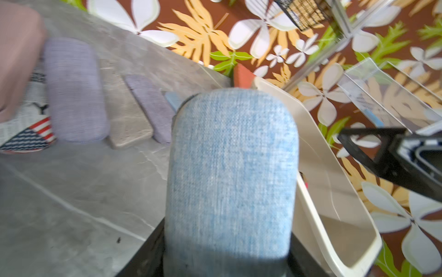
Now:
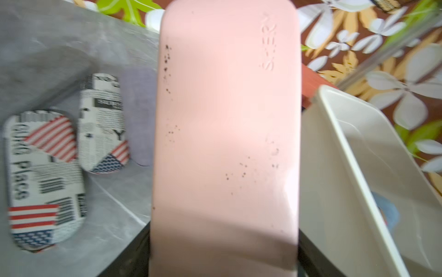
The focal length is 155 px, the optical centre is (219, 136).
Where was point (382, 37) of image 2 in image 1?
[305, 54]
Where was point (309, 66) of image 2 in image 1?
[255, 73]
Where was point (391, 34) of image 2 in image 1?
[311, 53]
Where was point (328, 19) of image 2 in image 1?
[265, 34]
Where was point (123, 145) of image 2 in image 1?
[47, 119]
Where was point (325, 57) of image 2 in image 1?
[266, 67]
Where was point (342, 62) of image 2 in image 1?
[280, 73]
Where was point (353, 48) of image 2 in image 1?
[286, 61]
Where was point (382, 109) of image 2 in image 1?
[310, 110]
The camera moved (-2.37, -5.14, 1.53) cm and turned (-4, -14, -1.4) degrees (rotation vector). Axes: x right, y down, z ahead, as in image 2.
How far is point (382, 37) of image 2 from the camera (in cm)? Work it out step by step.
Same point in image 1: (305, 54)
Lens distortion: small, but non-square pixels can throw off triangulation
Depth by eye ~ 56.2 cm
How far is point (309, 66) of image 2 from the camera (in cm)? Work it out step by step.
Same point in image 1: (255, 73)
Lens distortion: small, but non-square pixels can throw off triangulation
Depth by eye ~ 63.4 cm
